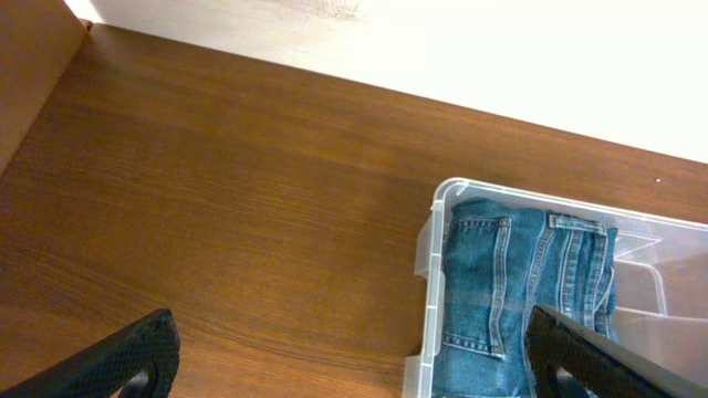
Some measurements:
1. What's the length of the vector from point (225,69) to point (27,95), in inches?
Approx. 10.5 inches.
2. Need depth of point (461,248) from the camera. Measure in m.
Approx. 0.393 metres.
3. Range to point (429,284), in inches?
Approx. 14.2 inches.
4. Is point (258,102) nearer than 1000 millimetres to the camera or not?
Yes.
